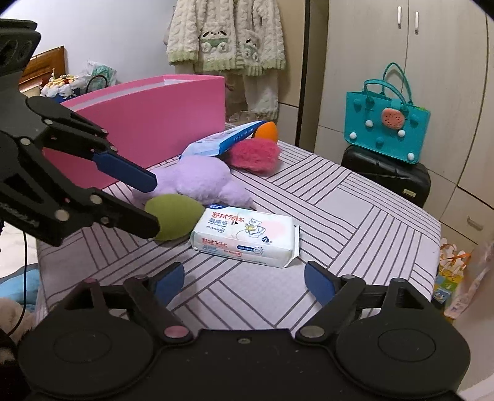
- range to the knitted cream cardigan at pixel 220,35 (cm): 75.2
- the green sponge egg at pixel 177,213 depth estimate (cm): 18.1
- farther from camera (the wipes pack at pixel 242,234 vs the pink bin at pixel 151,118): pink bin
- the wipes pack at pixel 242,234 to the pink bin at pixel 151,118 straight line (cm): 20.5
